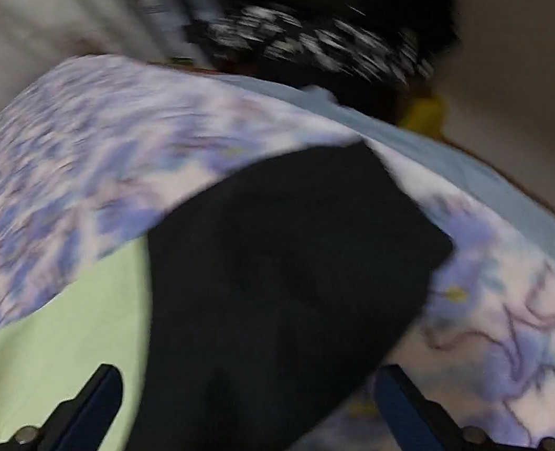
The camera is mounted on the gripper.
Query: For the surface at (142, 107) and the surface at (279, 249), whose distance to the camera is larger?
A) the surface at (279, 249)
B) the surface at (142, 107)
Result: B)
Query: Which one is more in the foreground, the surface at (239, 162) or the surface at (89, 196)?
A) the surface at (239, 162)
B) the surface at (89, 196)
Result: A)
Query: How far is the surface at (343, 305) from me, looking through this camera?
A) 9.6 centimeters
B) 17.4 centimeters
Result: B)
Query: Does the surface at (114, 315) fall at a range of less than 32 centimeters from the camera?
A) Yes
B) No
Result: A)
Query: How far into the scene is the surface at (339, 18), counting from the camera?
A) 10.4 centimeters
B) 22.7 centimeters
C) 4.8 centimeters
D) 49.5 centimeters
Result: D)
Query: how far between the surface at (89, 196) and the surface at (239, 162)
A) 2.1 centimeters
B) 4.3 centimeters
C) 8.7 centimeters
D) 17.5 centimeters
Result: D)
